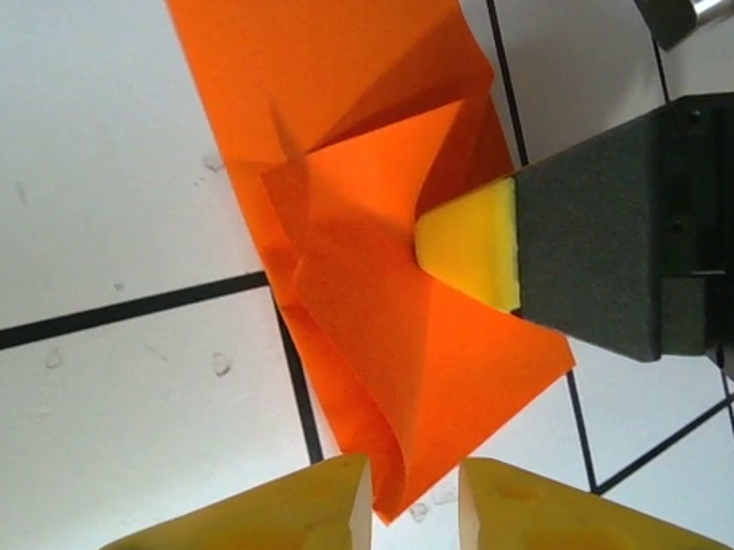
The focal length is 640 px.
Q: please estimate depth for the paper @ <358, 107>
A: By my estimate, the paper @ <358, 107> is 179 millimeters from the camera.
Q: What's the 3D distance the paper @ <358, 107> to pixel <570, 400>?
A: The actual distance between the paper @ <358, 107> and pixel <570, 400> is close to 123 millimeters.
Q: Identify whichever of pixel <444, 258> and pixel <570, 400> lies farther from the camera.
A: Between pixel <444, 258> and pixel <570, 400>, the greater distance from the camera belongs to pixel <570, 400>.
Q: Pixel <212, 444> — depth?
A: Looking through the camera, pixel <212, 444> is about 150 millimeters away.
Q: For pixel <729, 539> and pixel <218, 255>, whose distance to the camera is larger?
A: Of the pair pixel <729, 539> and pixel <218, 255>, the one farther out is pixel <729, 539>.
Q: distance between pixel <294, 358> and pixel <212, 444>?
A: Pixel <294, 358> and pixel <212, 444> are 28 millimeters apart.
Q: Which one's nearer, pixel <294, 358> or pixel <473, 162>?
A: Comparing how far pixel <294, 358> and pixel <473, 162> are from the camera, the nearer is pixel <294, 358>.
